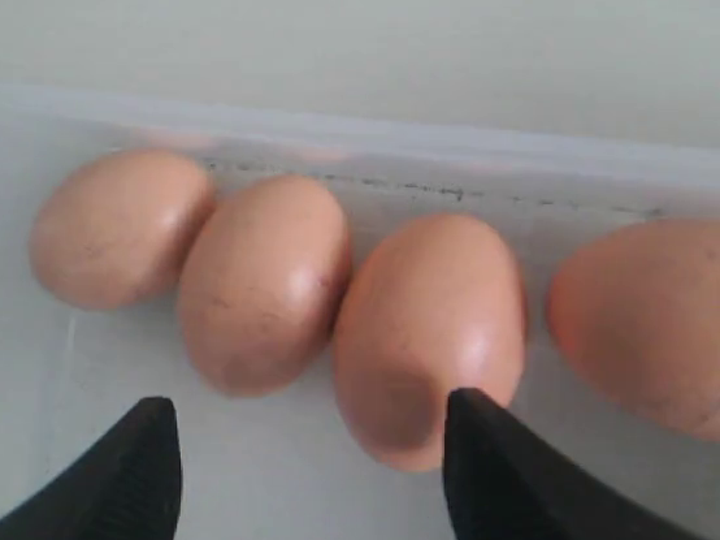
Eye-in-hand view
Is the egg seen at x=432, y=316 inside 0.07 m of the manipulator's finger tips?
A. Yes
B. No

A

